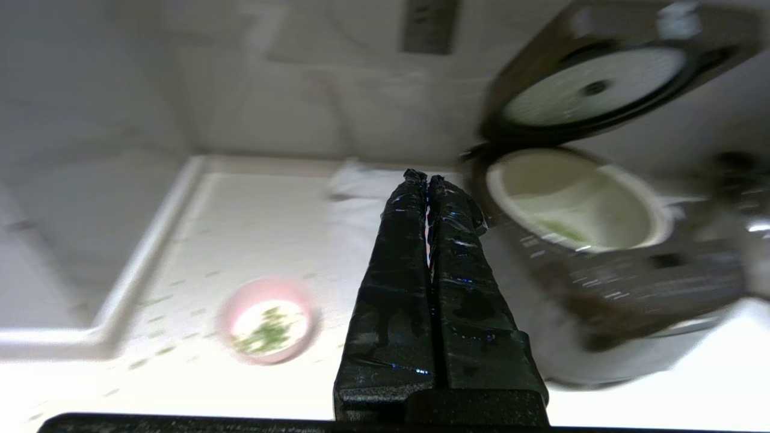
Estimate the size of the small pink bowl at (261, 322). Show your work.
Physical size ≈ 12.5 cm
Edges: (219, 335), (313, 307)
Size in the image = √((313 - 219)² + (335 - 307)²) = 98 px
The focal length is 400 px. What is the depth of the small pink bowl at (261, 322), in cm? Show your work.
Depth = focal length · physical size / size in the image = 400 · 12.5 / 98 = 51.0 cm
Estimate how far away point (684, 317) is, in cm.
38.1
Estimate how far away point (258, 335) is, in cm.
52.3
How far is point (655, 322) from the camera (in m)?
0.379
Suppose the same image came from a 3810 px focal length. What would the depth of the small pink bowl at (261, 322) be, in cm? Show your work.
Depth = focal length · physical size / size in the image = 3810 · 12.5 / 98 = 486.0 cm
